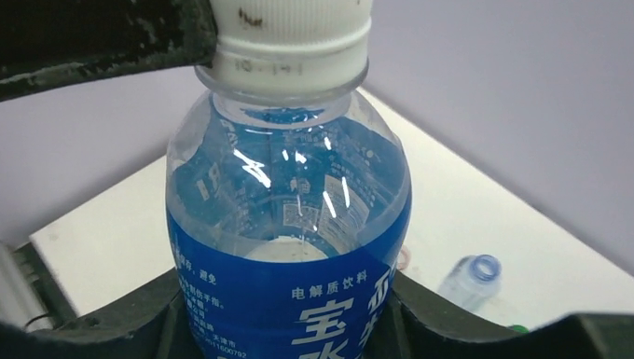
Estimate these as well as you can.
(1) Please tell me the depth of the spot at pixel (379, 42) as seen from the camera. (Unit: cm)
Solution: Estimated at 81.5 cm.
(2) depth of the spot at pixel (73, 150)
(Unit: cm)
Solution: I'd estimate 63.7 cm.
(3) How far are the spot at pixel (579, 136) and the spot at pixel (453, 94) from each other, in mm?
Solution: approx 212 mm
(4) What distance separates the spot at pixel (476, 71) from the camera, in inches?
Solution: Close to 27.3 in.
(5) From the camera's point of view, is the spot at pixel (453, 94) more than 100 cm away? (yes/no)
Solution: No.
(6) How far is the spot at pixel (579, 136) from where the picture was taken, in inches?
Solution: Around 24.7 in.
